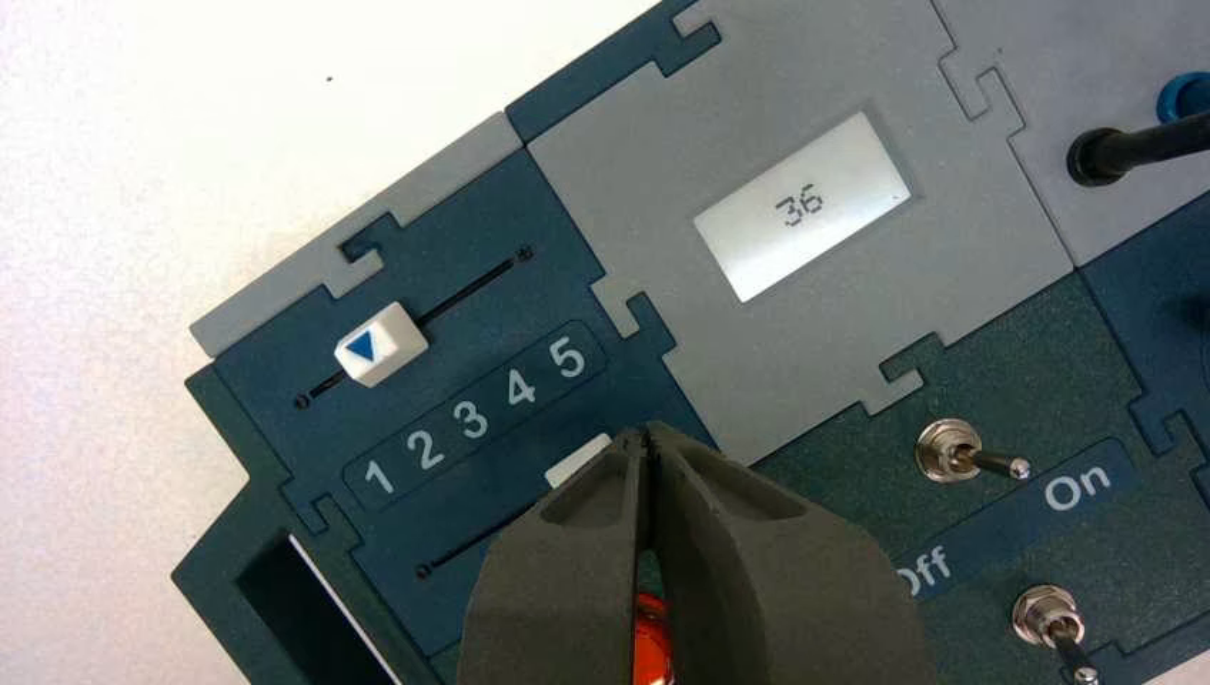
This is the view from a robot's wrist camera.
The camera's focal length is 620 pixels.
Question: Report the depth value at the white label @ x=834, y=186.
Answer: 15.2 centimeters.

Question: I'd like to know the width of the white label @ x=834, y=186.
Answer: 2.4 centimeters.

